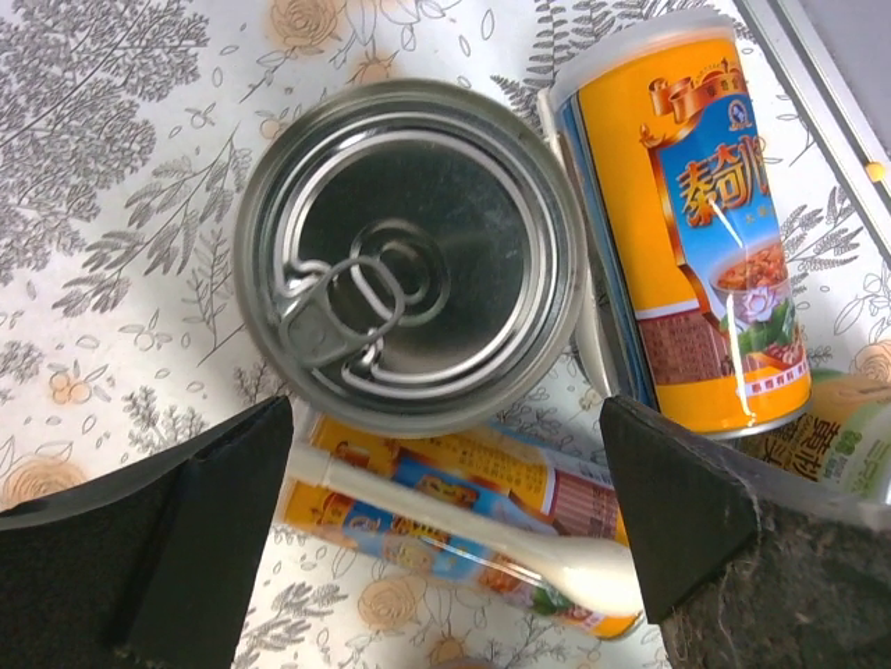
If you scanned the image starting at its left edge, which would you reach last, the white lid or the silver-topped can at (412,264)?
The white lid

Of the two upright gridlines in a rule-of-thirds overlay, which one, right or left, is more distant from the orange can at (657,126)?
Left

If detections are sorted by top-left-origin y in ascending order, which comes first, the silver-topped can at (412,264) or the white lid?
The white lid

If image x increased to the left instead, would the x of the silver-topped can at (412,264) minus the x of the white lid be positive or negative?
Positive

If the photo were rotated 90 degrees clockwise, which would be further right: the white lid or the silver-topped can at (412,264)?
The white lid

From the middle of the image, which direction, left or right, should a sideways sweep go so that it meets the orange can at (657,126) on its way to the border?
Right

